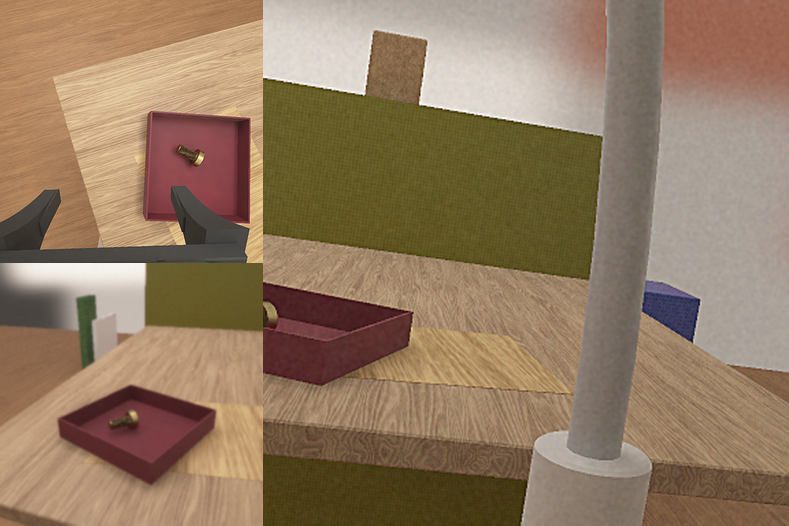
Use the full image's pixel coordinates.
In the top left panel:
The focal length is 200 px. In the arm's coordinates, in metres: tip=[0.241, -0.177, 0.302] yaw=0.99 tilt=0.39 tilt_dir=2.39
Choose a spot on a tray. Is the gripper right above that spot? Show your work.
Tray: pixel (204, 181)
Going straight down, the gripper lands at: (114, 158)
Gap right in the image ≈ 0.203 m
Gap up in the image ≈ -0.057 m
Image right, in the arm's axes = (cos(yaw), sin(yaw)) = (cos(0.99), sin(0.99)) = (0.549, 0.836)
Image up, in the arm's axes = (-sin(yaw), cos(yaw)) = (-0.836, 0.549)
Move = gap right × image right + gap up × image up = 0.203 × (0.549, 0.836) + (-0.057) × (-0.836, 0.549) = (0.159, 0.138) m
Goal = tip + move = (0.241, -0.177) + (0.159, 0.138) = (0.400, -0.039) m
Distance to move = √(0.159² + 0.138²) = 0.211 m
Lined up (within 0.02 m)? 0.211 ≥ 0.02, so no
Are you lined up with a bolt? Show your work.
Bolt: pixel (192, 155)
Going straight down, the gripper lands at: (114, 158)
Gap right in the image ≈ 0.167 m
Gap up in the image ≈ 0.003 m
Image right, in the arm's axes = (cos(yaw), sin(yaw)) = (cos(0.99), sin(0.99)) = (0.549, 0.836)
Image up, in the arm's axes = (-sin(yaw), cos(yaw)) = (-0.836, 0.549)
Move = gap right × image right + gap up × image up = 0.167 × (0.549, 0.836) + 0.003 × (-0.836, 0.549) = (0.089, 0.141) m
Goal = tip + move = (0.241, -0.177) + (0.089, 0.141) = (0.330, -0.036) m
Distance to move = √(0.089² + 0.141²) = 0.167 m
Lined up (within 0.02 m)? 0.167 ≥ 0.02, so no
